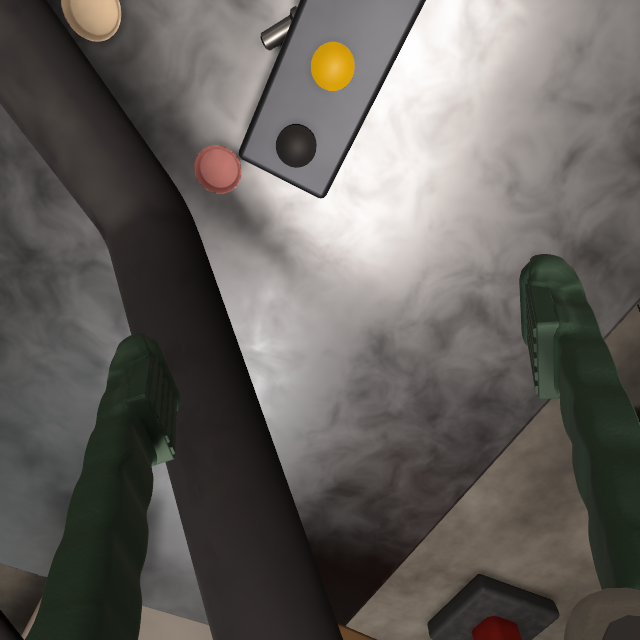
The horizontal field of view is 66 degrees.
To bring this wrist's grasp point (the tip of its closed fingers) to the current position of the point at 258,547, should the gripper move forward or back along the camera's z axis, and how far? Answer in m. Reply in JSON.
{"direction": "forward", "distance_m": 0.097}

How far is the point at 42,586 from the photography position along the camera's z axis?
82.53 inches

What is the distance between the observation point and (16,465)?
70.9 centimetres

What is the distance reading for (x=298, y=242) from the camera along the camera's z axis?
0.55 metres

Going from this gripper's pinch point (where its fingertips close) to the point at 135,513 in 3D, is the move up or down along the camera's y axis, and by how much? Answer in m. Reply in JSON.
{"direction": "down", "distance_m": 0.041}

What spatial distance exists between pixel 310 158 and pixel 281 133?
0.03 m

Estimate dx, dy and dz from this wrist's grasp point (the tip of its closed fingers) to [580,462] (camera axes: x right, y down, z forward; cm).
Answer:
(4.7, 2.4, -7.6)

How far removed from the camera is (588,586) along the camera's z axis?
2.05 m

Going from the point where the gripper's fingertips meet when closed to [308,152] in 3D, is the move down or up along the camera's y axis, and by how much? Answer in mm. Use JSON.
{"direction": "up", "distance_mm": 152}

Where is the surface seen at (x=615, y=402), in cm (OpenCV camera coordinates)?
(6.0, 1.7, 10.0)

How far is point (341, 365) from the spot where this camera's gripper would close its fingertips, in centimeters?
44.8

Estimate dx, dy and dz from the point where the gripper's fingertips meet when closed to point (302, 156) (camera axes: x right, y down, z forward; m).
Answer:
(-0.022, -0.149, 0.254)

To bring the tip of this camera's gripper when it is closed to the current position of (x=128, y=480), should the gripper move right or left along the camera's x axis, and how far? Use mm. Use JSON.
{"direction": "left", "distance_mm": 54}

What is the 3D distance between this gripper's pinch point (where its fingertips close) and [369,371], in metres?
0.46

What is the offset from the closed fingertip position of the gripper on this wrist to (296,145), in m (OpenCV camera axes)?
(-0.027, -0.156, 0.248)

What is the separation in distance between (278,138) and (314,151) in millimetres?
33

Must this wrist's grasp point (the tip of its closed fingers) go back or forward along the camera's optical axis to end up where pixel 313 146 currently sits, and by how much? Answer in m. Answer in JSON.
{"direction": "forward", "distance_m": 0.254}

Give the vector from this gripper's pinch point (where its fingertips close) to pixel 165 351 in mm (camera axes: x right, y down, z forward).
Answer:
(-107, 15, 141)

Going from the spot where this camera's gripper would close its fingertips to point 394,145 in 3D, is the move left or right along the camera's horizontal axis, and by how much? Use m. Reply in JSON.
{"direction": "right", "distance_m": 0.069}

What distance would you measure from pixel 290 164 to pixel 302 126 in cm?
3.4
